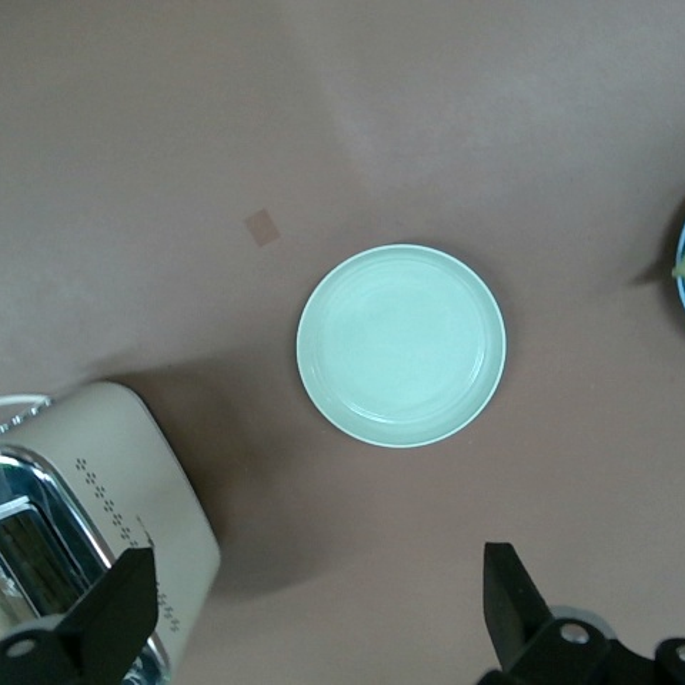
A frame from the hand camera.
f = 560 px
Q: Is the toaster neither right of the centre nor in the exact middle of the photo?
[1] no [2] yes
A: 2
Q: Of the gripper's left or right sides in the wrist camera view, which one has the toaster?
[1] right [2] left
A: 2
